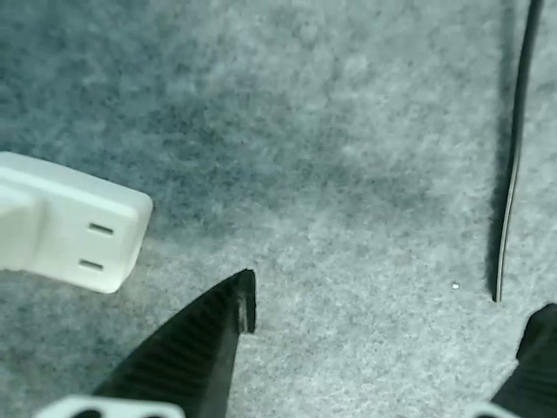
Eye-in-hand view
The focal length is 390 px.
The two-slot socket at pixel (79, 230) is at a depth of 11.1 cm.
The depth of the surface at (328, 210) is 13.5 cm.
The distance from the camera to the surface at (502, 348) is 15.5 cm.
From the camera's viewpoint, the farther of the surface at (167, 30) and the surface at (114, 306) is the surface at (114, 306).
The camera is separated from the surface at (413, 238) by 14.0 cm.
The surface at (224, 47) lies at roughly 11.8 cm from the camera.
